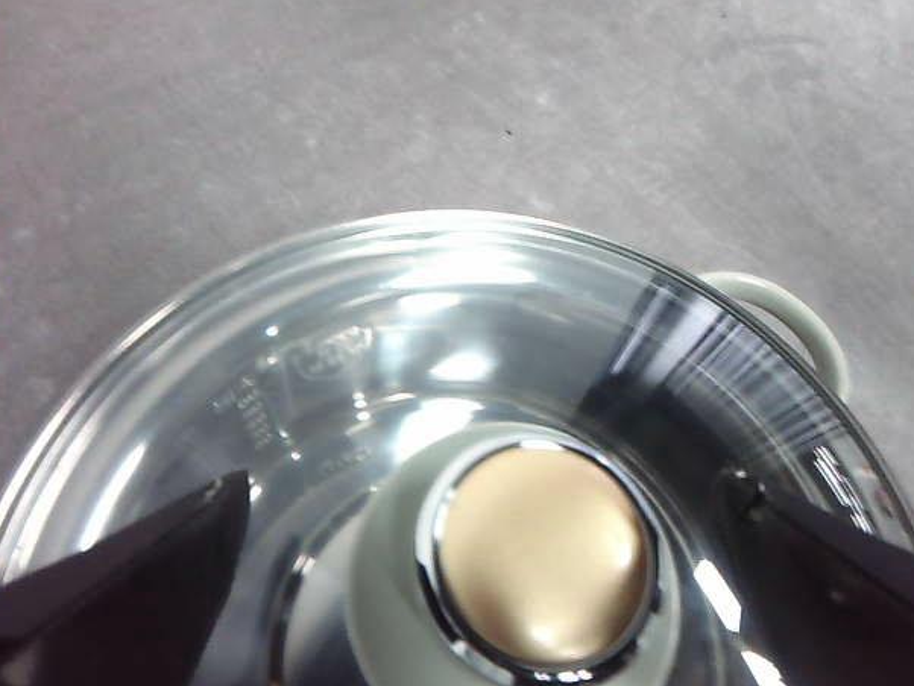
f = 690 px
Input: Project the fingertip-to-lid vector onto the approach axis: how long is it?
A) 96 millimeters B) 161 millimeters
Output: A
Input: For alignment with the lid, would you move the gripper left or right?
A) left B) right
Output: A
